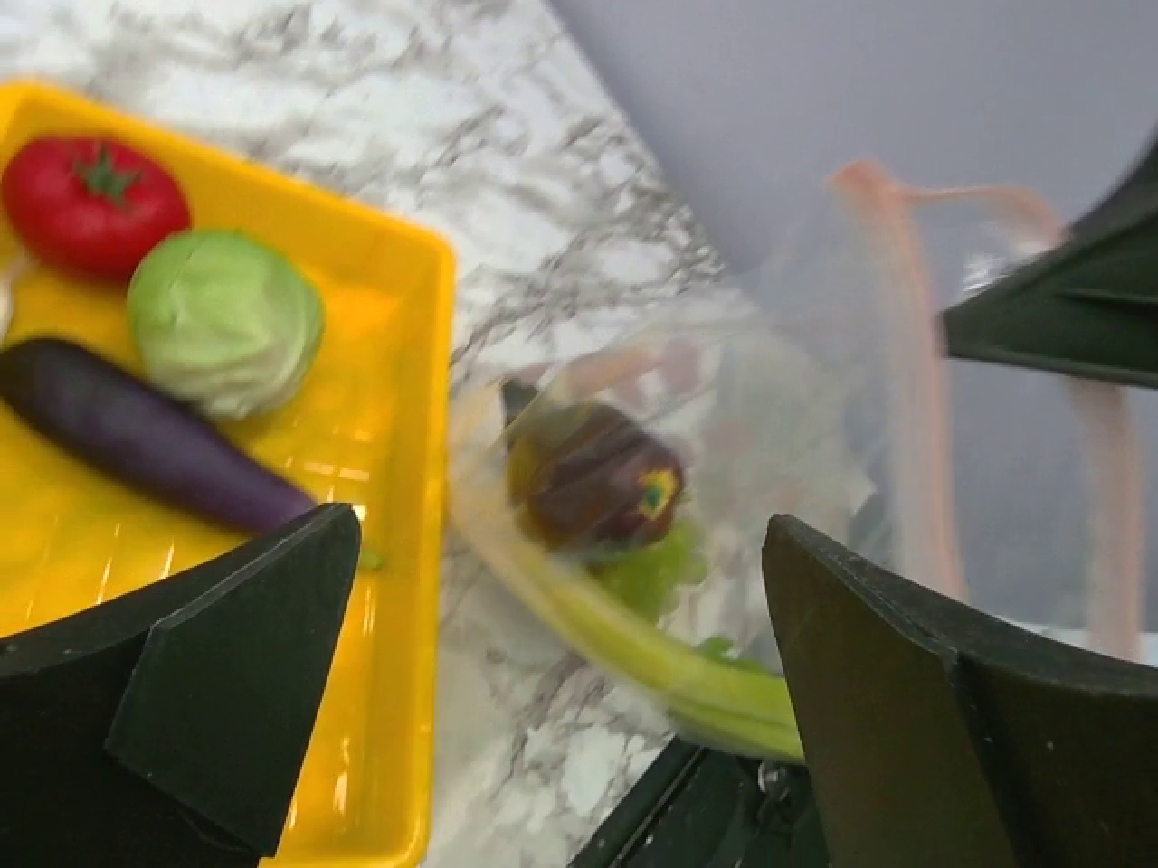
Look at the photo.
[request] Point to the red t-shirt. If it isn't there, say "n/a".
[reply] n/a
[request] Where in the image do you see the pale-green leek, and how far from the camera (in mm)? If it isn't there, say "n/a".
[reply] [634, 642], 324 mm
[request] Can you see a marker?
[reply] No.
